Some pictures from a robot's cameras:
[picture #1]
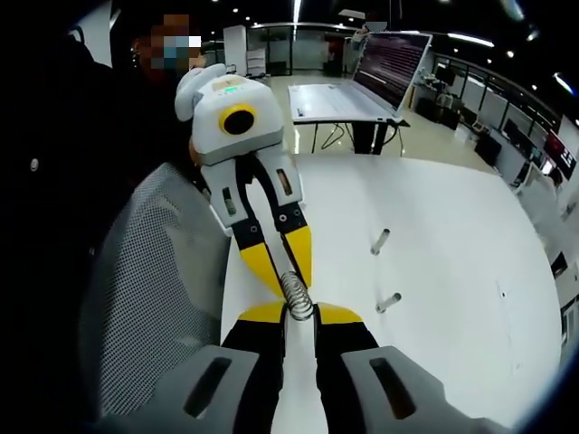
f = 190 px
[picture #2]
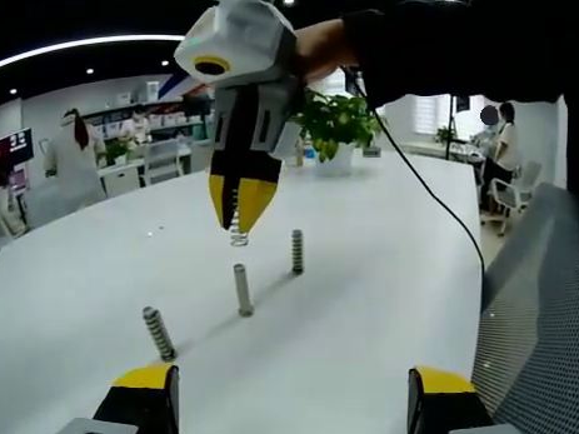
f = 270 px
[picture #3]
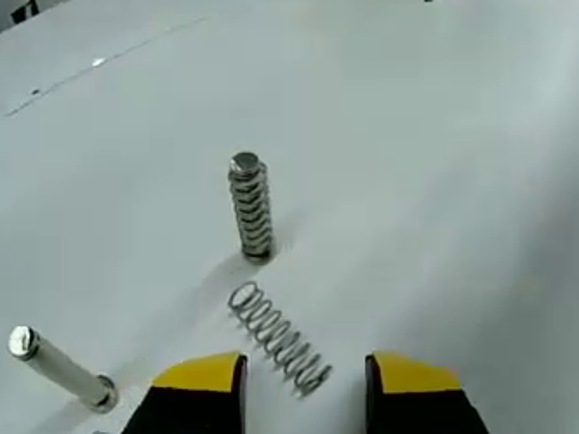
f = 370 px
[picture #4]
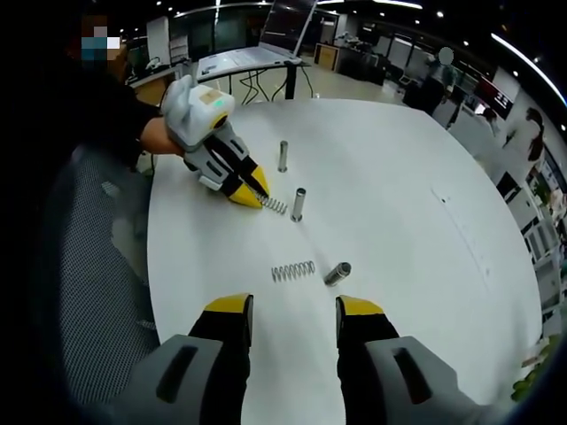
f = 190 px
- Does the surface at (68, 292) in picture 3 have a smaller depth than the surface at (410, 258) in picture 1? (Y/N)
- Y
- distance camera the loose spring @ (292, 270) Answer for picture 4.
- Around 23.0 centimeters
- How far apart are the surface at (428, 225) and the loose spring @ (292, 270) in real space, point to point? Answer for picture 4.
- Around 27.3 centimeters
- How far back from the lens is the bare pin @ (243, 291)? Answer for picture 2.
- Around 25.9 centimeters
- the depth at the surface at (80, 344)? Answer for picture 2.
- Around 20.6 centimeters
